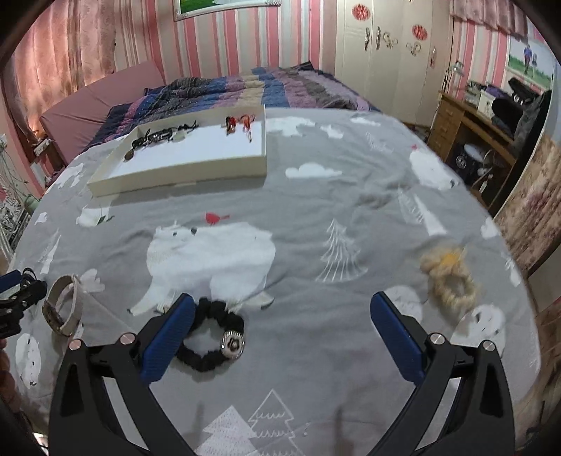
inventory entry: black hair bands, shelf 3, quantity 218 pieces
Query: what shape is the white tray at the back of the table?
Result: rectangular
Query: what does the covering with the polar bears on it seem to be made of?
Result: fabric
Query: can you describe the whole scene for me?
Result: a table covered in a grey cloth with white polar bears and trees stands in a bedroom, with a few ring-shaped bands and a white tray on it. behind it there's a bed with a striped blanket, a pale wardrobe and a wooden desk. two blue and black gripper fingers reach in from the bottom.
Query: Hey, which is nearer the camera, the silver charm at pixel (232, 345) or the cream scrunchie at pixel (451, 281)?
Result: The silver charm
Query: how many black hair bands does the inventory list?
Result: the inventory lists 218 pieces.
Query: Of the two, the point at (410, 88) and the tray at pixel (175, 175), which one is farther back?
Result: The point at (410, 88)
